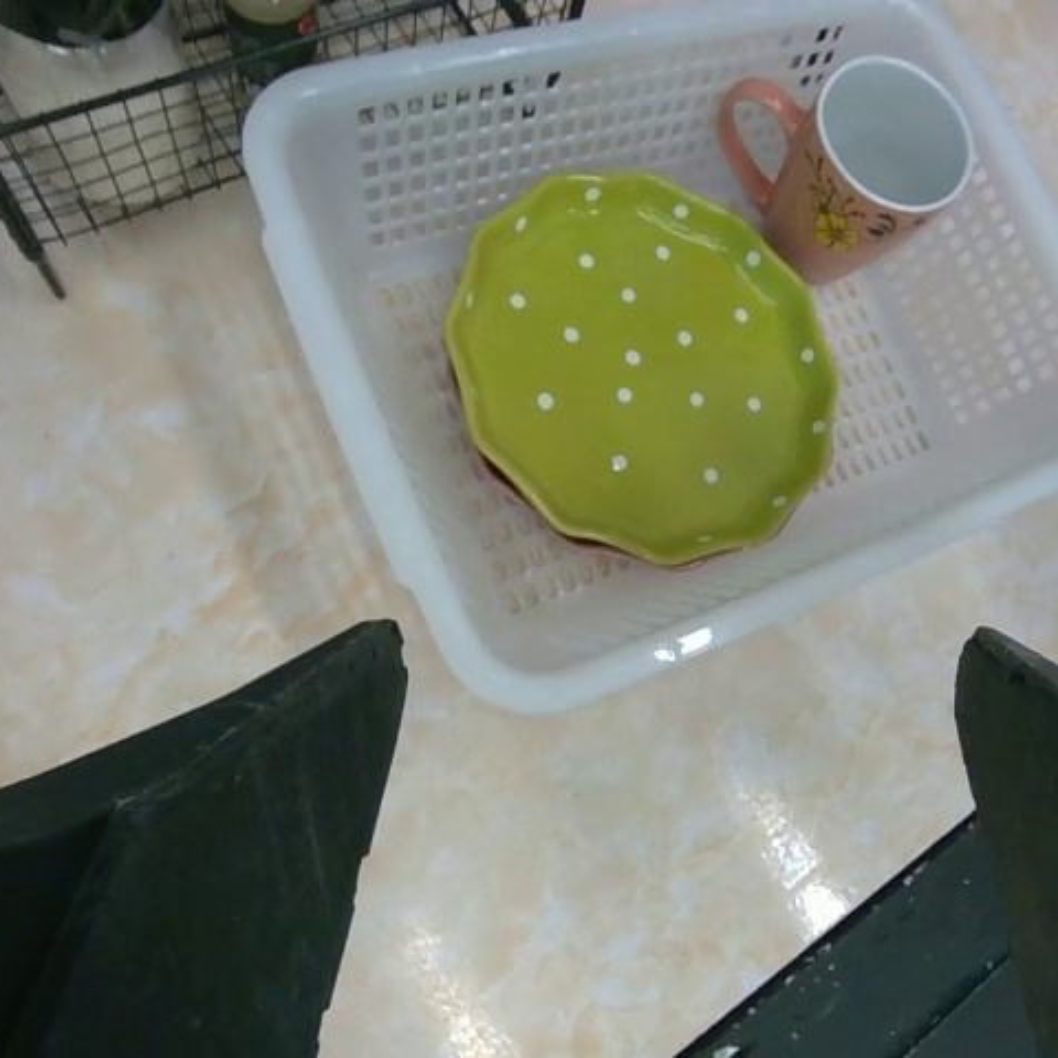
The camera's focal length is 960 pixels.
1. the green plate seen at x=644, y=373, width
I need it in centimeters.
It measures about 19.5 cm.
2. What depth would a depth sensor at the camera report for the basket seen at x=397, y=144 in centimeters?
The camera is 40.3 cm from the basket seen at x=397, y=144.
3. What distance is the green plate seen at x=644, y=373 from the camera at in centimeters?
45.9 cm from the camera.
